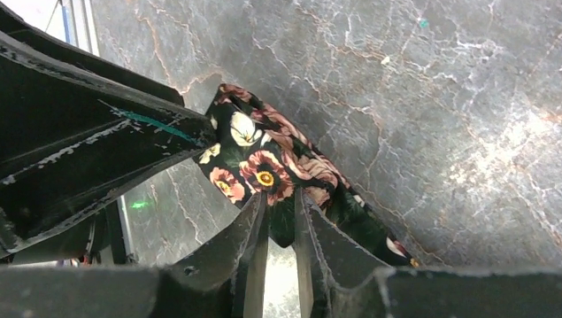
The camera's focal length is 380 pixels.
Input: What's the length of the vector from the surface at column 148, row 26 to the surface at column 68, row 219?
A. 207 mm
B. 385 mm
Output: A.
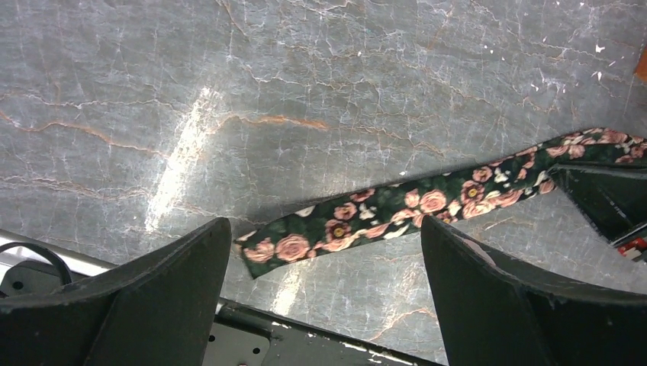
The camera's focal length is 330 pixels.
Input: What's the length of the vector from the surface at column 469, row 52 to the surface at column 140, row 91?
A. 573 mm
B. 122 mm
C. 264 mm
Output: C.
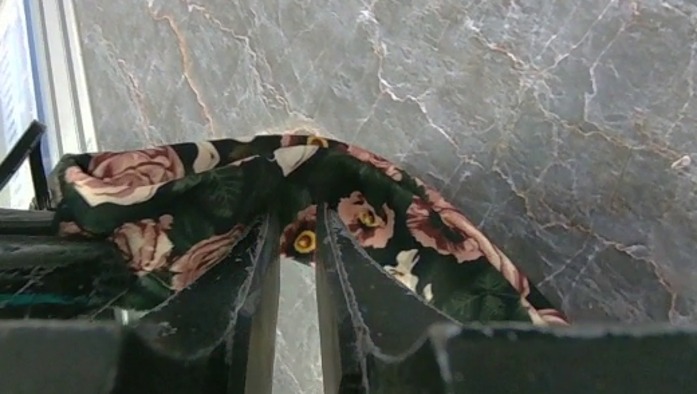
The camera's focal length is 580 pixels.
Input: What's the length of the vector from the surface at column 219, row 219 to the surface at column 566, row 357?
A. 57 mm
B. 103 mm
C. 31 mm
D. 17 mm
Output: B.
